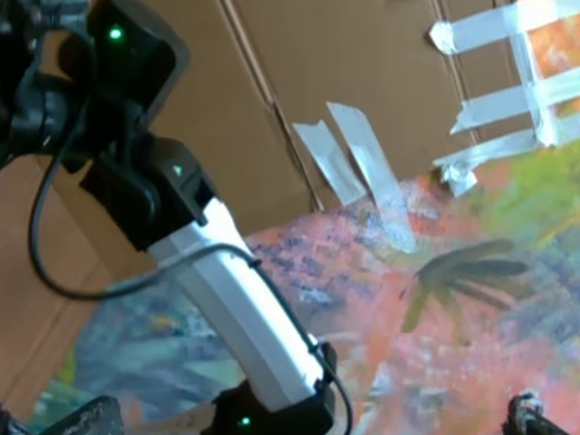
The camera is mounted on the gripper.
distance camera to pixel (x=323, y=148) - 98.2 centimetres
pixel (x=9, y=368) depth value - 77.8 centimetres
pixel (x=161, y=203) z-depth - 39.6 centimetres
